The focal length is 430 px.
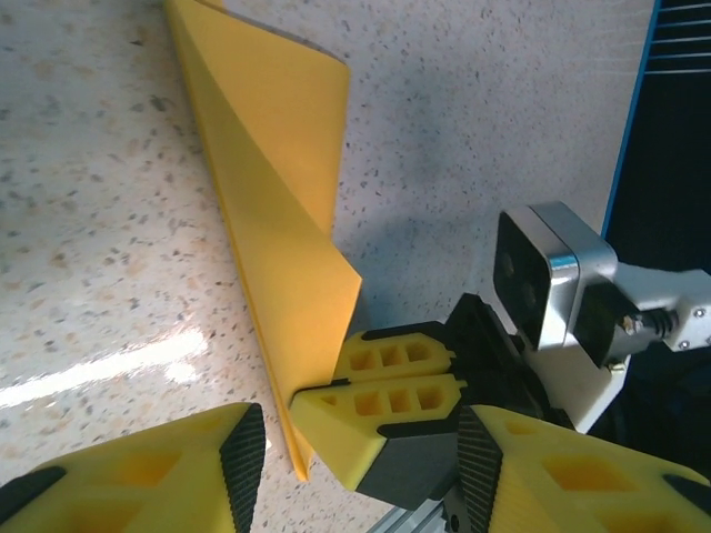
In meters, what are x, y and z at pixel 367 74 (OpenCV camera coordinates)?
(0.005, -0.082, 0.186)

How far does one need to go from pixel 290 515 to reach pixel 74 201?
0.18 metres

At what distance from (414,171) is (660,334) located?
0.14 meters

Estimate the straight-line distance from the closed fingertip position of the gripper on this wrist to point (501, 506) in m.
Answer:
0.03

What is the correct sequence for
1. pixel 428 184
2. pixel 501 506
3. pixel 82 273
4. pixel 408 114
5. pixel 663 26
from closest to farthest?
pixel 501 506 → pixel 82 273 → pixel 408 114 → pixel 428 184 → pixel 663 26

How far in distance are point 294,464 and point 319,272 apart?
11.5 centimetres

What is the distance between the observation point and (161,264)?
0.454 ft

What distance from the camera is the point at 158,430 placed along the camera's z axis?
0.08 m

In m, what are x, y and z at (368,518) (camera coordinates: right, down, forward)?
(0.008, 0.166, 0.283)

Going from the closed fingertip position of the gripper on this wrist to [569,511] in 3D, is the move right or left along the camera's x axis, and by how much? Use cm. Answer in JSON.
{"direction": "right", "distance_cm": 2.6}

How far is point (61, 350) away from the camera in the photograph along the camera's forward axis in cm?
12.2

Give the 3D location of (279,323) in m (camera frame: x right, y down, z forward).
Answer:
(-0.027, 0.021, 0.154)

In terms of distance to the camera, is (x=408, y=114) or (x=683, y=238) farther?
(x=683, y=238)

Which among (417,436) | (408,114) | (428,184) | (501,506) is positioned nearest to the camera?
(501,506)

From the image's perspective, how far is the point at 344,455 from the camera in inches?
6.25

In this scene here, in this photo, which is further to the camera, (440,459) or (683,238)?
(683,238)

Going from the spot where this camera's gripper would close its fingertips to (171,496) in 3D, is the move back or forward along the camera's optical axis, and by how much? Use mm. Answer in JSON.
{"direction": "back", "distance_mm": 36}

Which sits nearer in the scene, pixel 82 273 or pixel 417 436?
pixel 82 273

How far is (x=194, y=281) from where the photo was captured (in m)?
0.15

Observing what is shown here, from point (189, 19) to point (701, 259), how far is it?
2.185 ft

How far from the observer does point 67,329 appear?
4.81 inches

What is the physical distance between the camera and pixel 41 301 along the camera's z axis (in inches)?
4.56

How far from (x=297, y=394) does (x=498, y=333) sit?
0.296ft

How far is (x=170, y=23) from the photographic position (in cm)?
12.3

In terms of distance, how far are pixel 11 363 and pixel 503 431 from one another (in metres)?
0.12

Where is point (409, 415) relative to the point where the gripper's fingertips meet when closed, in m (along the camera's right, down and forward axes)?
(0.018, 0.020, 0.062)

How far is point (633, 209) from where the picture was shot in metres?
0.60
